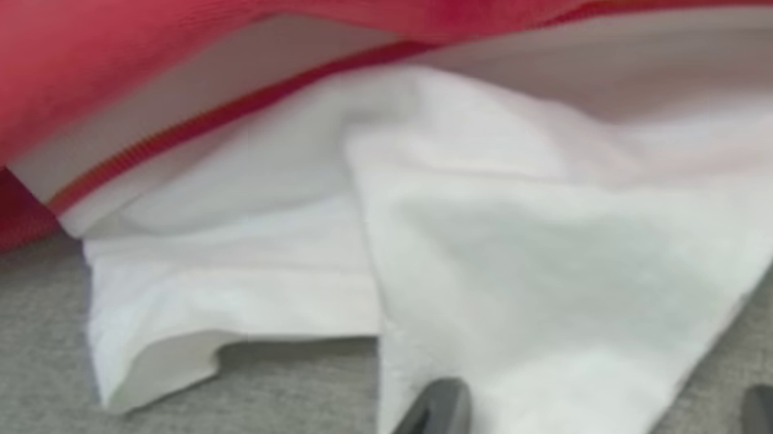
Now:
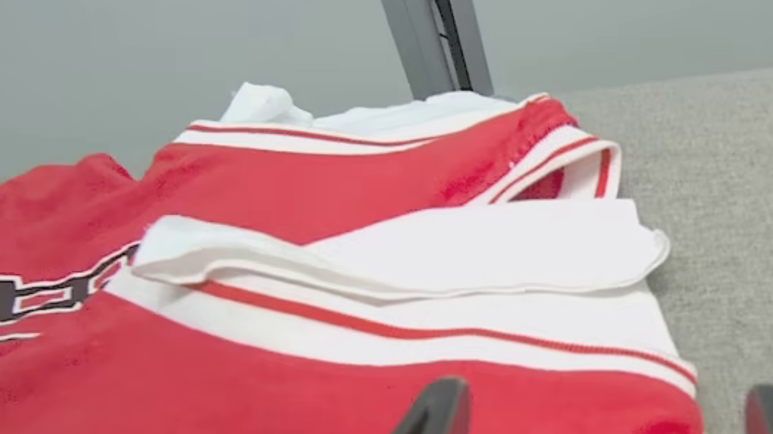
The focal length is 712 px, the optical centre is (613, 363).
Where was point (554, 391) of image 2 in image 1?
moved
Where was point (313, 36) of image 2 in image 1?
out of view
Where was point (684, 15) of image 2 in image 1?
out of view
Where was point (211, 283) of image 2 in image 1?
moved
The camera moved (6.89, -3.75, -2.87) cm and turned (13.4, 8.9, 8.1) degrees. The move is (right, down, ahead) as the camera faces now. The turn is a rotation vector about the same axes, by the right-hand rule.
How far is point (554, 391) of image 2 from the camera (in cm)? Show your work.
In image 1: it moved, so can't triangulate
Depth ≈ 13.8 cm
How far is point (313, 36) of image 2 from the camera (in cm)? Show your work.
In image 1: out of view, so can't triangulate
Depth ≈ 57.5 cm
